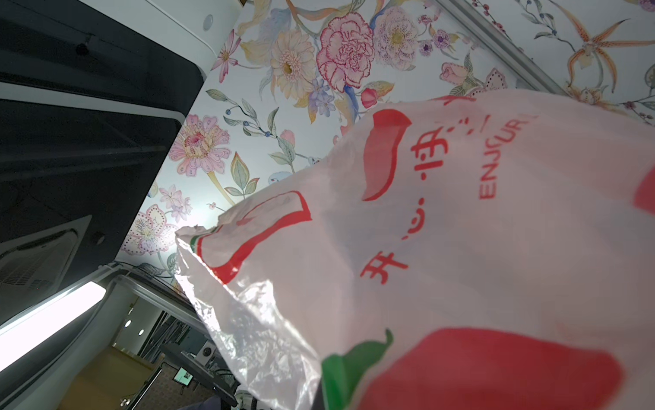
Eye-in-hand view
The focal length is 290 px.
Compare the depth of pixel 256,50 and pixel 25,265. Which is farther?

Pixel 25,265

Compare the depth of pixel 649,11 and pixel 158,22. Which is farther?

Pixel 158,22

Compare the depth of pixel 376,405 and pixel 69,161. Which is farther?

Pixel 69,161

